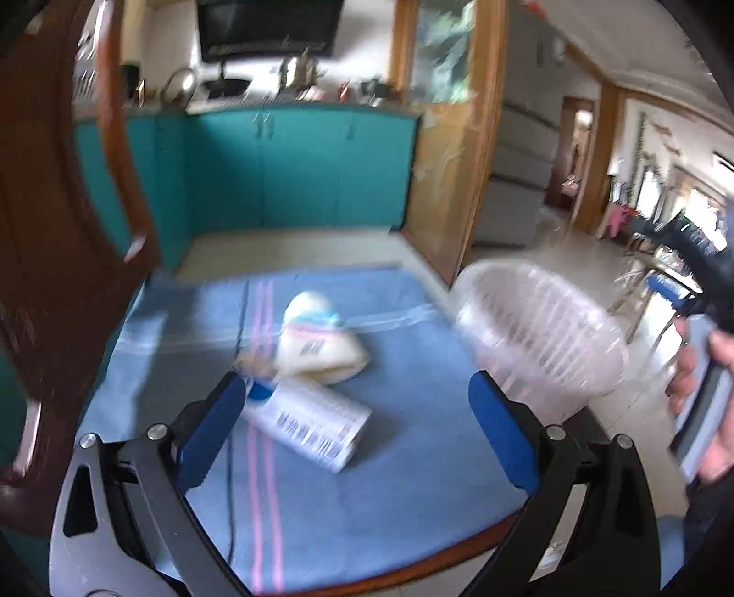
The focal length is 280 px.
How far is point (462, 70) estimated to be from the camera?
926mm

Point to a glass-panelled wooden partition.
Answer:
[452,152]

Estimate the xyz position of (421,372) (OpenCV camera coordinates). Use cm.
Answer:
(7.1, 8.2, 29.1)

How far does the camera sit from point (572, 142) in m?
2.941

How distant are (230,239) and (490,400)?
1633mm

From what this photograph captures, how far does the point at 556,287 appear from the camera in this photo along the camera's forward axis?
397 mm

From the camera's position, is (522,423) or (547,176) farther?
(547,176)

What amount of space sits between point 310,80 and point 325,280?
59.94 inches

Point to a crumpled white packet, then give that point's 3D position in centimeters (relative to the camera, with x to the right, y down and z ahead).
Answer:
[319,345], at (-3.5, 4.8, 27.1)

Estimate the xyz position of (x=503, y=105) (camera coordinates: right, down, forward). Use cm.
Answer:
(86.5, -110.9, 119.8)

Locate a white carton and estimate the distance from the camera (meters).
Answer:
(317, 425), 0.201 meters

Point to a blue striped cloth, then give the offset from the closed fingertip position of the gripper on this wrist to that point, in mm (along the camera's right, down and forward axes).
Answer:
(358, 496), offset (3, 120, 48)

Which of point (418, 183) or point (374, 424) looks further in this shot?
point (418, 183)

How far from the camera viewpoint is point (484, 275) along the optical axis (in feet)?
1.319

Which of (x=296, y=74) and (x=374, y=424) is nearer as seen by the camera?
(x=374, y=424)

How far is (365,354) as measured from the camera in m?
0.308

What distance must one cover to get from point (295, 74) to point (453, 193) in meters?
1.117

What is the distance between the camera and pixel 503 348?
0.833 ft

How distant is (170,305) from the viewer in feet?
1.135

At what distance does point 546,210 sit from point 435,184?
3.244m

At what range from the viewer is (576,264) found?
6.014 ft
